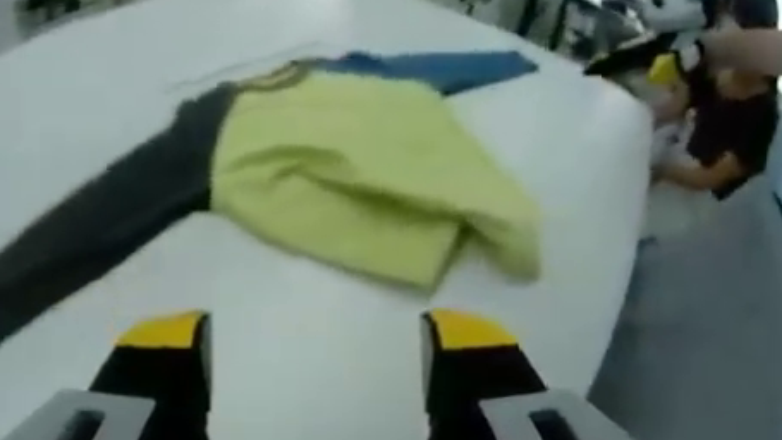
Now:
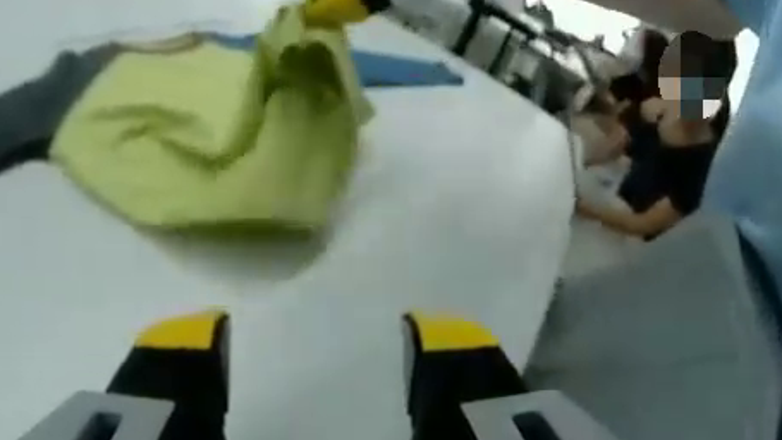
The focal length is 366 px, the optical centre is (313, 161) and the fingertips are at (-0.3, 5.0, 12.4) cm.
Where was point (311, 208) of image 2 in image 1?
[457, 221]
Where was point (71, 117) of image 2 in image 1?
[219, 167]
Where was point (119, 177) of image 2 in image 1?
[288, 219]
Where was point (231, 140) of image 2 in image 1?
[375, 168]
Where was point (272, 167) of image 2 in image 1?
[424, 193]
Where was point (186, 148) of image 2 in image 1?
[338, 183]
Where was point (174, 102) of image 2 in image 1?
[309, 138]
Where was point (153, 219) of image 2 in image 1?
[336, 255]
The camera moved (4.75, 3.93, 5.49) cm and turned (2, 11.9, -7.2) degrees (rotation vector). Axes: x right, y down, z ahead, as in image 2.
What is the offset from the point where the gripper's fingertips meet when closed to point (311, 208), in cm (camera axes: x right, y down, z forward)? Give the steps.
Match in image 1: (457, 221)
Lens distortion: too large to triangulate
Estimated depth ~ 23.4 cm
Right of the camera = (x - centre x) * depth / focal length = (311 - 313) * 23.4 / 366 = -0.1 cm
Down from the camera = (y - centre y) * depth / focal length = (208 - 161) * 23.4 / 366 = 3.0 cm
From the fingertips = (right, down, depth) - fingertips = (-0.1, 3.0, 23.4) - (-0.3, 5.0, 12.4) = (0.2, -2.0, 11.0) cm
Between the fingers? no
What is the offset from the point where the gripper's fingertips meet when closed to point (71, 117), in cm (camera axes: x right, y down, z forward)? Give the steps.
Match in image 1: (219, 167)
Lens distortion: too large to triangulate
Estimated depth ~ 26.1 cm
Right of the camera ~ -20.6 cm
Down from the camera ~ -3.7 cm
From the fingertips = (right, down, depth) - fingertips = (-20.6, -3.7, 26.1) - (-0.3, 5.0, 12.4) = (-20.3, -8.7, 13.7) cm
Between the fingers? no
